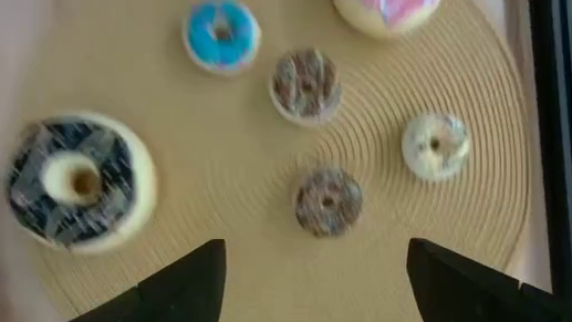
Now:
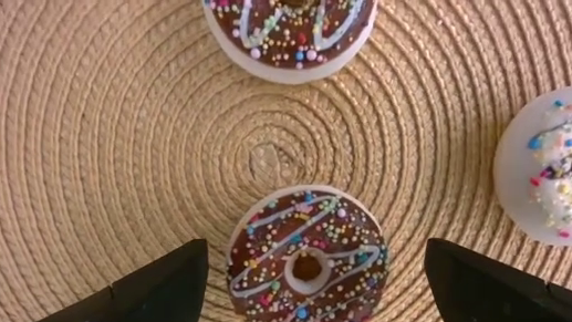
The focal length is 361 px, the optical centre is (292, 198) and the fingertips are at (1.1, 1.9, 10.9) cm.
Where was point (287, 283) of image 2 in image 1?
[321, 208]
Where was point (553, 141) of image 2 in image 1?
[420, 134]
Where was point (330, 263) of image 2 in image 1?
[337, 197]
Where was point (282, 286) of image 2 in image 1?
[319, 208]
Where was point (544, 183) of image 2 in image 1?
[420, 151]
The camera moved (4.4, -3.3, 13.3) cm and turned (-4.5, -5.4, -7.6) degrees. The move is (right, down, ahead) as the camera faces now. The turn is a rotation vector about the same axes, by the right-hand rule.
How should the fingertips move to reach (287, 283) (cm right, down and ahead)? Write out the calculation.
In image 1: (321, 208)
Lens distortion: small
Corrected for the turn = (321, 208) rotated by (4.5, 5.4, 7.6) degrees = (356, 186)
Disparity in y = 186 - 283 = -97 px
Pixels from centre = 186 - 198 = -12 px
Depth = (focal length * move down - pixels from centre * move ahead) / disparity = (361 * (-3.3) - (-12) * 13.3) / (-97) = (-1191.3 - (-159.6)) / (-97) = -1031.7 / (-97) = 10.6 cm
Right of the camera = (x - centre x) * depth / focal length = (287 - 292) * 10.6 / 361 = -0.1 cm
Down from the camera = (y - centre y) * depth / focal length = (283 - 198) * 10.6 / 361 = 2.5 cm
Offset = (right, down, depth) - fingertips = (-0.1, 2.5, 10.6) - (1.1, 1.9, 10.9) = (-1.2, 0.6, -0.3) cm
Between the fingers? yes
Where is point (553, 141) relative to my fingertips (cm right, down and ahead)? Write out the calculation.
In image 1: (420, 134)
Lens distortion: small
Corrected for the turn = (420, 134) rotated by (4.5, 5.4, 7.6) degrees = (472, 122)
Disparity in x = 472 - 553 = -81 px
Pixels from centre = 472 - 292 = 180 px
Depth = (focal length * move right - pixels from centre * move ahead) / disparity = (361 * 4.4 - 180 * 13.3) / (-81) = (1588.4 - 2394) / (-81) = -805.6 / (-81) = 9.9 cm
Right of the camera ≈ 7.3 cm
Down from the camera ≈ -1.6 cm
Offset = (right, down, depth) - fingertips = (7.3, -1.6, 9.9) - (1.1, 1.9, 10.9) = (6.2, -3.5, -1.0) cm
Between the fingers? no
